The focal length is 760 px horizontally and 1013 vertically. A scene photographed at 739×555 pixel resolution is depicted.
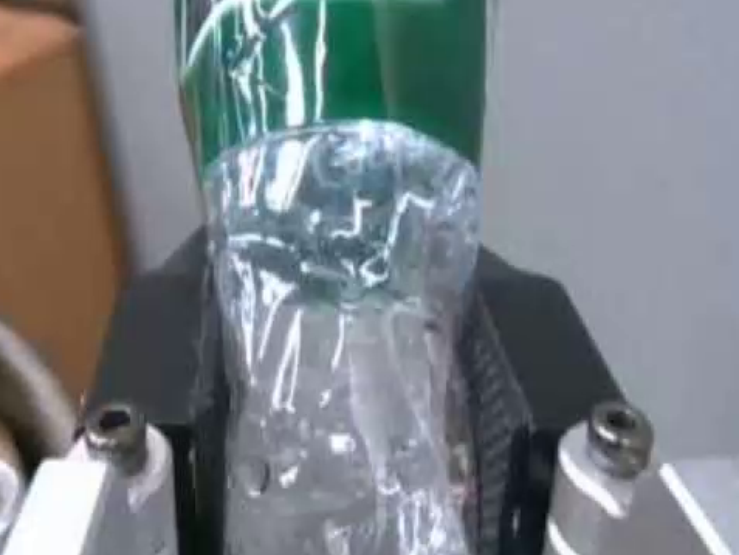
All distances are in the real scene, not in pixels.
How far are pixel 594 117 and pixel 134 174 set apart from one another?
38.3 cm

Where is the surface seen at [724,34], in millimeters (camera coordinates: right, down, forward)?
(126, -65, 290)

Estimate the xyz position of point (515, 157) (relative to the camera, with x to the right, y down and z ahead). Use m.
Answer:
(0.066, -0.042, 0.362)

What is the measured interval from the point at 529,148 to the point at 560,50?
39mm

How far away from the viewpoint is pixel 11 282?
0.564 metres

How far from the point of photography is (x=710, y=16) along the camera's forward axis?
290mm

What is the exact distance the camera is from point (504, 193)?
0.375 m

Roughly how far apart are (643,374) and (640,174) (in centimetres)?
7.6

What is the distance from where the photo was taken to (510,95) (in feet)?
1.153

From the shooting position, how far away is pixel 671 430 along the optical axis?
37.0cm

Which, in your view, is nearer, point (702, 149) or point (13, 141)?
point (702, 149)

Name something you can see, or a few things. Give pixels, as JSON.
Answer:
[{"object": "green label", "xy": [338, 31]}]

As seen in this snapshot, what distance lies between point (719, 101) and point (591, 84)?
0.158ft

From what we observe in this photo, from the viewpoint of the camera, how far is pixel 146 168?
57.5 centimetres

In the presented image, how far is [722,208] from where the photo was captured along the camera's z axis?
316 mm

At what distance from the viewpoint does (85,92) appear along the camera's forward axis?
58.9cm
